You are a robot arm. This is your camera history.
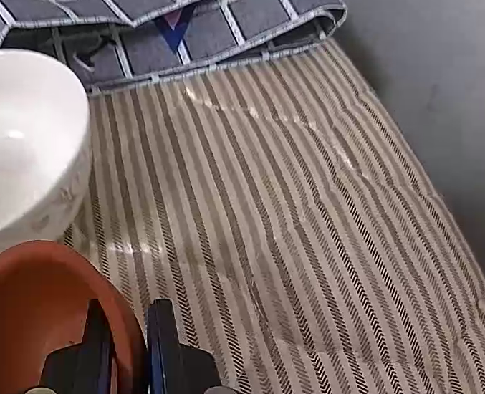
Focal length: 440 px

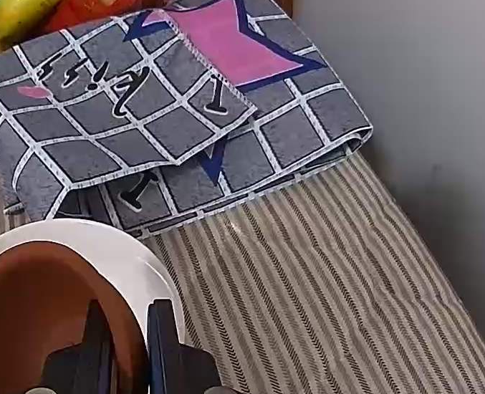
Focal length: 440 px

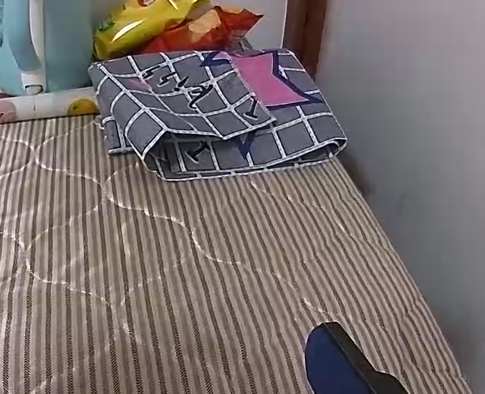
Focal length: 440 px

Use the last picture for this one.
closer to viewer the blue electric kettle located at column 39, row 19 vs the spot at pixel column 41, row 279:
spot at pixel column 41, row 279
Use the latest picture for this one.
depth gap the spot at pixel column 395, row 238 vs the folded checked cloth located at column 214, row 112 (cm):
12.2
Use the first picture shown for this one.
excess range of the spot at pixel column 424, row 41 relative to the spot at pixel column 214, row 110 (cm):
11.8
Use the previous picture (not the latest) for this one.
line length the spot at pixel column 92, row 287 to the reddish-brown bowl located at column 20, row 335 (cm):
3.3
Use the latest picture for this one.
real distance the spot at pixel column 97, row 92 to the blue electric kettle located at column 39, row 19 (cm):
12.0
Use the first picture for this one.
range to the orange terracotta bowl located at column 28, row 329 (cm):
11.6
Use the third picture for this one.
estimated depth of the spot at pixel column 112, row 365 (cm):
28.8
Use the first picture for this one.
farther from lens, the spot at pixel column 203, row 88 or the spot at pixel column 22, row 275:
spot at pixel column 203, row 88
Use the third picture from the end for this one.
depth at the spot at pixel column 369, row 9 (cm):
44.1
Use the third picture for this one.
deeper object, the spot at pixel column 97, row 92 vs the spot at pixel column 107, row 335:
spot at pixel column 97, row 92
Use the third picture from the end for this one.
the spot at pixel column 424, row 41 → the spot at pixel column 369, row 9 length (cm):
9.1
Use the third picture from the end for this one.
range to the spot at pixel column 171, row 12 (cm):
28.5
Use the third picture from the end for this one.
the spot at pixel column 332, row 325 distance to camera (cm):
18.5
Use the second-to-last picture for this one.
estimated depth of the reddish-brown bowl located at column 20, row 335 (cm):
11.2
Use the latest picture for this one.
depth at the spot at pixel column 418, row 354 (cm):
33.9
